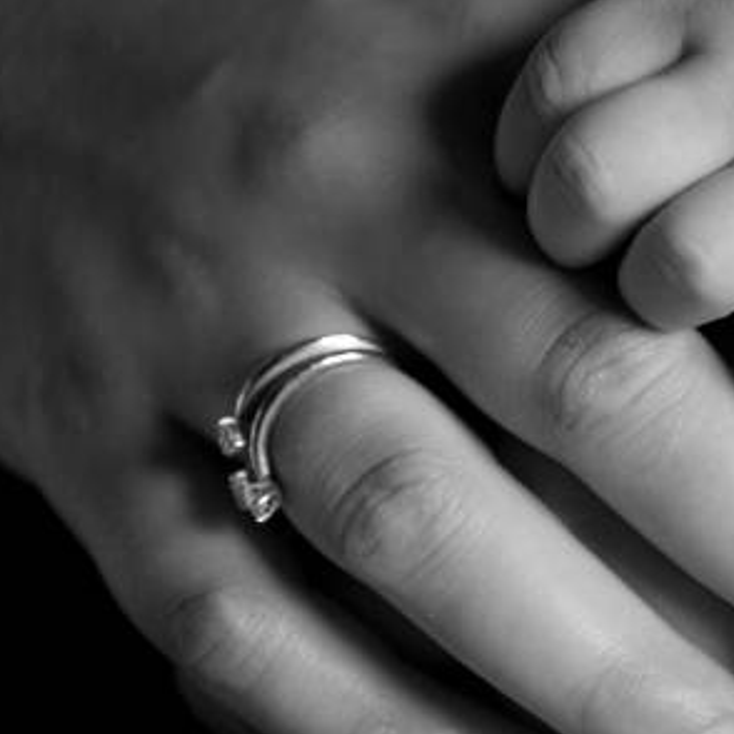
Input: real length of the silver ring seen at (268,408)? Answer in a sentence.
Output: Based on the photo, the length of the silver ring seen at (268,408) is estimated at 21 mm.
